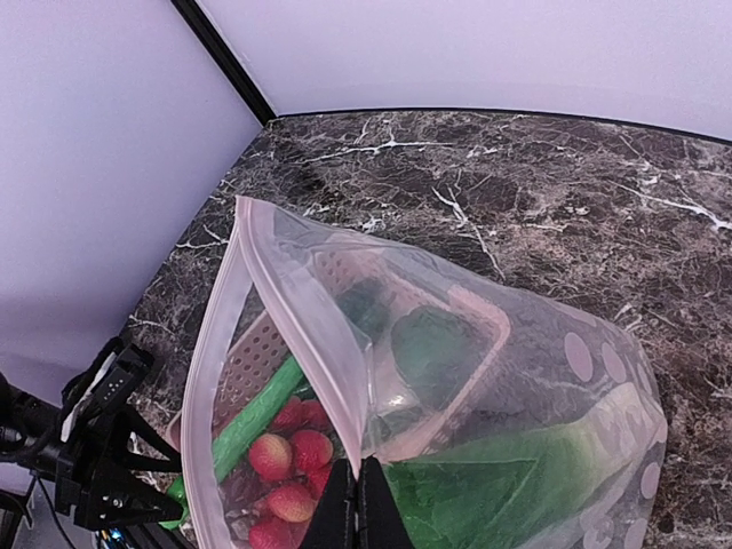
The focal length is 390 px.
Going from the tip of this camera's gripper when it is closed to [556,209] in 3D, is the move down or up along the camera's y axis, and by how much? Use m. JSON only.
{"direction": "up", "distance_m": 0.126}

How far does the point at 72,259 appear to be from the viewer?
0.574 metres

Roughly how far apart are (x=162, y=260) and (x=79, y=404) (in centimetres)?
56.5

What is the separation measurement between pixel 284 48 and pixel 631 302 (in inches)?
27.40

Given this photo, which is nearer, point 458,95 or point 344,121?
point 458,95

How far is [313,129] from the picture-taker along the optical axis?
0.707 meters

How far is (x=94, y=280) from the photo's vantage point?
0.616m

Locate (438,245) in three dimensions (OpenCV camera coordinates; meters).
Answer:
(0.097, -0.034, 0.448)

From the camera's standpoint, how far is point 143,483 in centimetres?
23.2

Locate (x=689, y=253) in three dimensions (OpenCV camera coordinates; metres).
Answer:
(0.347, -0.023, 0.305)

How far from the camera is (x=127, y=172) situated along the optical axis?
0.632 metres

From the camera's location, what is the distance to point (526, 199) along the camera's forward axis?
42.7cm

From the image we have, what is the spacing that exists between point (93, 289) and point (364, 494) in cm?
73.0

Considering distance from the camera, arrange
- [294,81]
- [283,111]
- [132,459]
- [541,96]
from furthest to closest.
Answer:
[283,111] > [294,81] > [541,96] > [132,459]

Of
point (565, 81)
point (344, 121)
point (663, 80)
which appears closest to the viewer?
point (663, 80)

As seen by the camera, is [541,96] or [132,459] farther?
[541,96]

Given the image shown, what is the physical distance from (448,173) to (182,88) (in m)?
0.564

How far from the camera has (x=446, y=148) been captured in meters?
0.530

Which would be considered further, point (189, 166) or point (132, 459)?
point (189, 166)

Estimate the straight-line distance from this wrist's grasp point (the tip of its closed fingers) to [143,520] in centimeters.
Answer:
24.9

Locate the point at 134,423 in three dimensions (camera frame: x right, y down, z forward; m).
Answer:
(-0.192, 0.129, 0.287)

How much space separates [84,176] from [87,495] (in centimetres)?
57.3

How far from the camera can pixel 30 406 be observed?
0.221 meters

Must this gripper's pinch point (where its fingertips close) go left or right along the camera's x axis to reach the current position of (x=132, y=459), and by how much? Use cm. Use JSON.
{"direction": "left", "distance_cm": 20.4}

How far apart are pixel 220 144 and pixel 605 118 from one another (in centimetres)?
73.8

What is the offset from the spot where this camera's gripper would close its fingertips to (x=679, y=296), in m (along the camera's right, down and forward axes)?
(0.316, -0.031, 0.197)

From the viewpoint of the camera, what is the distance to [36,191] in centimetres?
49.6
